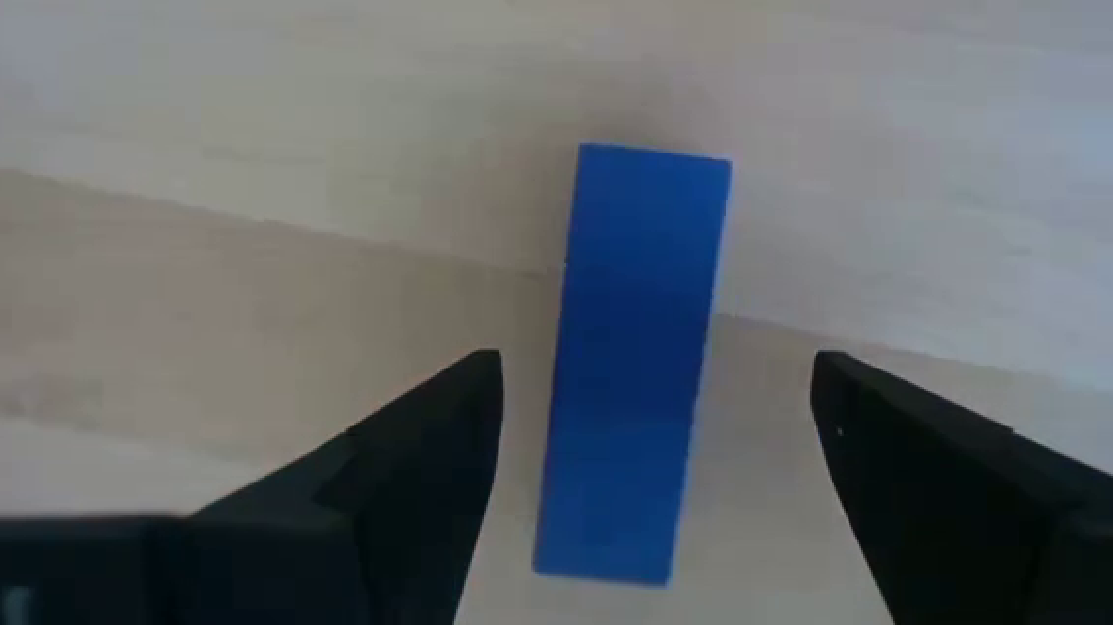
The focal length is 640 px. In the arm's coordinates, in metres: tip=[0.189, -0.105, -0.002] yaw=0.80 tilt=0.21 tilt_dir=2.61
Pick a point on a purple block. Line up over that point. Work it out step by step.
Purple block: pixel (632, 360)
Spot straight below the gripper: (668, 371)
Error right in the image ≈ -0.006 m
Error up in the image ≈ 0.004 m
Image right, in the arm's axes = (cos(yaw), sin(yaw)) = (cos(0.80), sin(0.80)) = (0.697, 0.717)
Image up, in the arm's axes = (-sin(yaw), cos(yaw)) = (-0.717, 0.697)
Move = error right × image right + error up × image up = -0.006 × (0.697, 0.717) + 0.004 × (-0.717, 0.697) = (-0.007, -0.002) m
Target = tip + move = (0.189, -0.105) + (-0.007, -0.002) = (0.182, -0.107) m
Distance to move = √((-0.007)² + (-0.002)²) = 0.007 m
Lined up before moving (within 0.02 m)? 0.007 < 0.02, so yes
